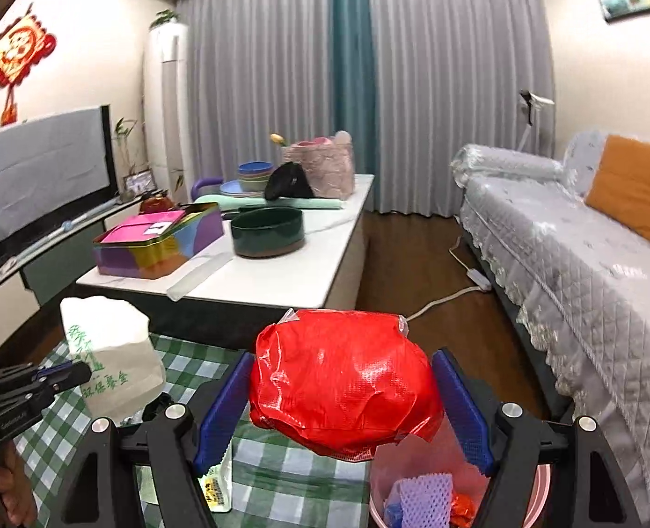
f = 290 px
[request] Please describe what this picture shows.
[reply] A gripper with blue pads holds a shiny red package above a pink container in a living room with a cluttered white-topped table, a covered sofa and closed curtains.
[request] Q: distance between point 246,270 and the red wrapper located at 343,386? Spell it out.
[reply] Forty centimetres
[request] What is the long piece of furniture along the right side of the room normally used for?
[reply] Sitting or reclining
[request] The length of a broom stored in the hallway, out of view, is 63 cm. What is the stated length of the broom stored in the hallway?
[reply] 63 cm
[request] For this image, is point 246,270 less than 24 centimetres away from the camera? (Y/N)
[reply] N
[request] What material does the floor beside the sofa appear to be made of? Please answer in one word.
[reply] Wood
